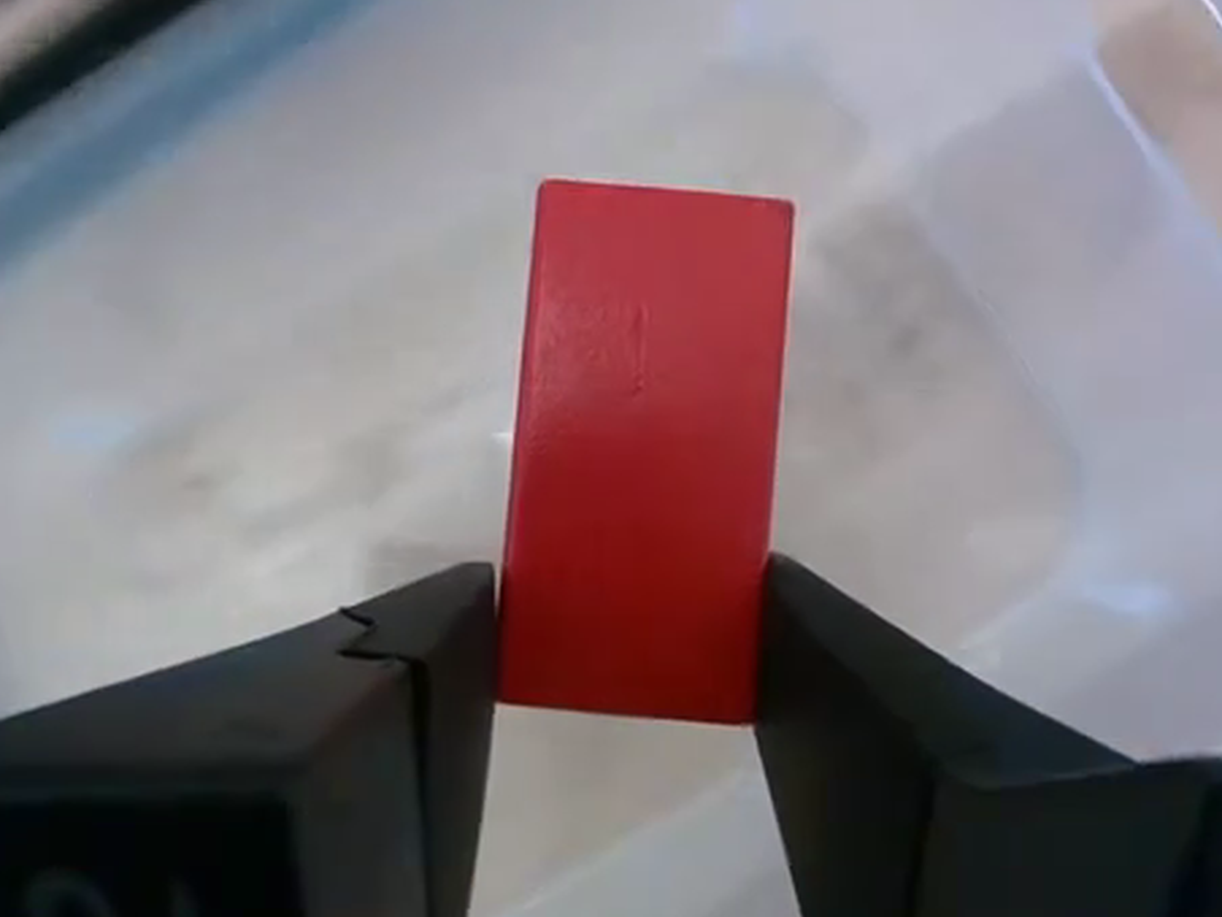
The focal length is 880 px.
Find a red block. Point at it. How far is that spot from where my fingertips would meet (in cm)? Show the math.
Where the fingertips would meet: at (614, 605), depth: about 11.0 cm
Red block: at (661, 263), depth: about 10.5 cm
Forward = object depth - fingertip depth = 10.5 - 11.0 = -0.5 cm
Right of the fingertips: about 0.5 cm
Down from the fingertips: about -4.2 cm
Straight-line distance = sqrt(forward^2 + right^2 + down^2) = sqrt((-0.5)^2 + 0.5^2 + (-4.2)^2) = 4.3 cm
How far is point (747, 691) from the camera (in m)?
0.10
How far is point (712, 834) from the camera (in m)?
0.18
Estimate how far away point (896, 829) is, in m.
0.07
